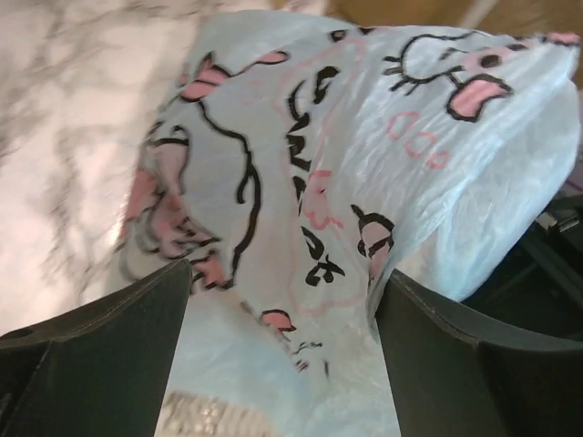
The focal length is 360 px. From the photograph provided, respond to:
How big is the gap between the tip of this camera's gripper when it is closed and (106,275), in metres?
0.213

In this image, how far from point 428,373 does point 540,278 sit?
14.7 centimetres

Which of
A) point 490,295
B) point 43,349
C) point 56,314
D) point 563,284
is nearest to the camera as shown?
point 43,349

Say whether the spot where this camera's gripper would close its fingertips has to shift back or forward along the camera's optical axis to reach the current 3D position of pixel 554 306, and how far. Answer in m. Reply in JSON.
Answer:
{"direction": "forward", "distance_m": 0.036}

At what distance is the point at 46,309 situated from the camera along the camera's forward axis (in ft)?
0.903

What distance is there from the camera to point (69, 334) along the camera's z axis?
0.241 feet

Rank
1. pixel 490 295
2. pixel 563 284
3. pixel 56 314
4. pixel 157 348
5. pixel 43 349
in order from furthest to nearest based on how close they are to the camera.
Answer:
1. pixel 56 314
2. pixel 490 295
3. pixel 563 284
4. pixel 157 348
5. pixel 43 349

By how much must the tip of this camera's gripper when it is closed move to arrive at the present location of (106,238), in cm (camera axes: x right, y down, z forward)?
(-15.4, -0.6, 15.3)

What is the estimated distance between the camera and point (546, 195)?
5.31 inches

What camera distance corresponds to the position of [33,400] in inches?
2.42

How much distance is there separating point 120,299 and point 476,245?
122mm

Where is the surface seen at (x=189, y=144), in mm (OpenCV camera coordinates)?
(-70, -52, 238)

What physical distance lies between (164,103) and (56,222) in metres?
0.145

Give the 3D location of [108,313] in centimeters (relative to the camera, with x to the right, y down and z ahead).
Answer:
(-4.6, 2.3, 8.8)

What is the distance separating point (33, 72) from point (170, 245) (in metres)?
0.201

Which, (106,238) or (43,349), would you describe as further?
(106,238)

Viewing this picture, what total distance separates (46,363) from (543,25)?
0.393 metres

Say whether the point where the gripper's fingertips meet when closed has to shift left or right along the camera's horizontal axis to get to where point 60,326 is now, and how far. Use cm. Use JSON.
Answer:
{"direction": "left", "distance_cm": 4.6}

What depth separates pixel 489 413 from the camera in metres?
0.062

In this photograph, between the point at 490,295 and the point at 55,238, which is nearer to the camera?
the point at 490,295

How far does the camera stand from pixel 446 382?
76 millimetres

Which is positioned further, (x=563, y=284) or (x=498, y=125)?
(x=563, y=284)

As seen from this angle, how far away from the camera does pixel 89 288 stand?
11.44 inches

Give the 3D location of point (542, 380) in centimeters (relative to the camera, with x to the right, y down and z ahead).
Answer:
(3.4, 2.2, 4.9)

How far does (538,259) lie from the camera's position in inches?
7.53

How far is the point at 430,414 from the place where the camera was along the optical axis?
0.085 meters
